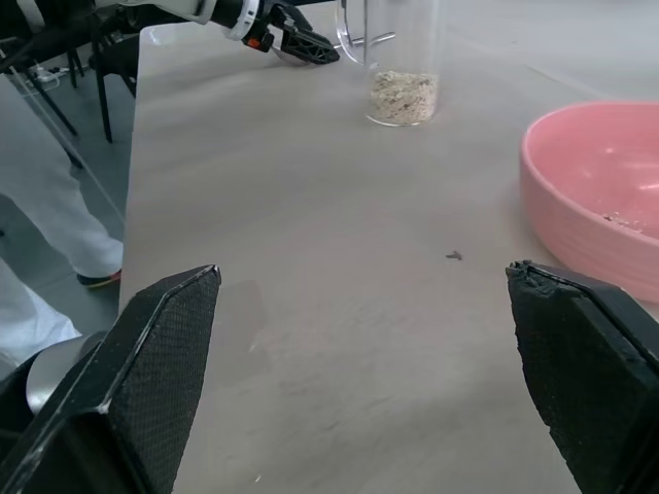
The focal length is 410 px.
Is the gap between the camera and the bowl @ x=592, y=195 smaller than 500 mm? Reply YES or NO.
YES
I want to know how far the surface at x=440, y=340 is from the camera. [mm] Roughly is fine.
182 mm
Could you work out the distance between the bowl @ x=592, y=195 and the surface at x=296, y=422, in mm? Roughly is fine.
202 mm
